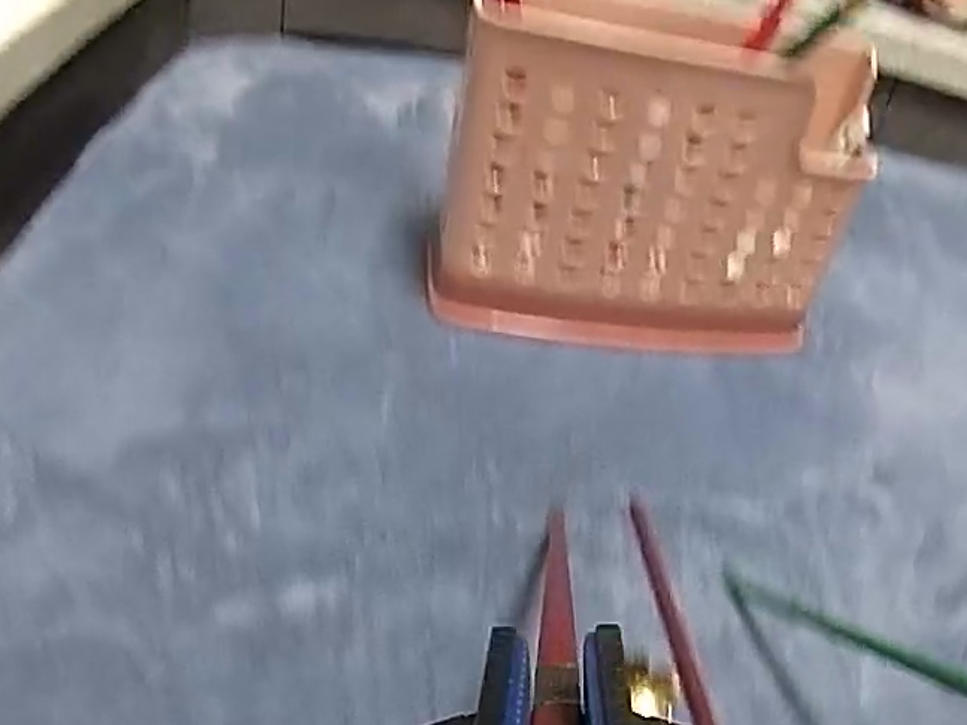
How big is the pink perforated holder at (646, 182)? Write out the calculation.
Actual size ≈ 15.9 cm
Edges: (629, 347), (687, 9)
Size in the image = sqrt((687 - 629)^2 + (347 - 9)^2) = 343 px
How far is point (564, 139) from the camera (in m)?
0.353
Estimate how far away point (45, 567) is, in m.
0.280
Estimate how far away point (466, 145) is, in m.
0.362
